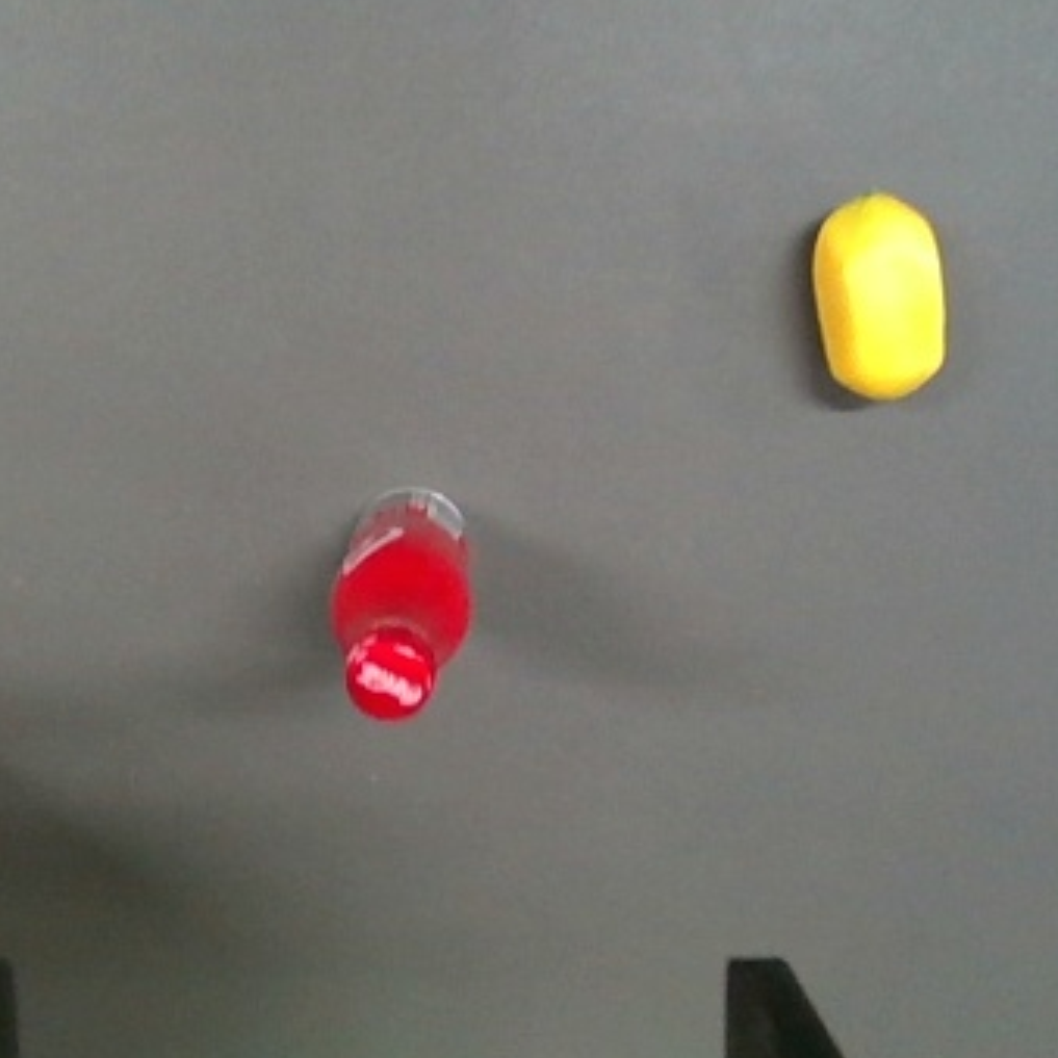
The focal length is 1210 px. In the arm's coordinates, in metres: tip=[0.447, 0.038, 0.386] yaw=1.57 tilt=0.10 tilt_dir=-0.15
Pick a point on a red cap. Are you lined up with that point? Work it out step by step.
Red cap: pixel (388, 666)
Where the gripper would land: (423, 522)
Error right in the image: about -0.008 m
Error up in the image: about -0.024 m
Image right, in the arm's axes = (cos(yaw), sin(yaw)) = (cos(1.57), sin(1.57)) = (0.001, 1.000)
Image up, in the arm's axes = (-sin(yaw), cos(yaw)) = (-1.000, 0.001)
Move = error right * image right + error up * image up = -0.008 * (0.001, 1.000) + (-0.024) * (-1.000, 0.001) = (0.024, -0.008) m
New position = tip + move = (0.447, 0.038) + (0.024, -0.008) = (0.471, 0.030) m
Distance to move = sqrt(0.024^2 + (-0.008)^2) = 0.025 m
Lined up (within 0.02 m)? 0.025 >= 0.02, so no
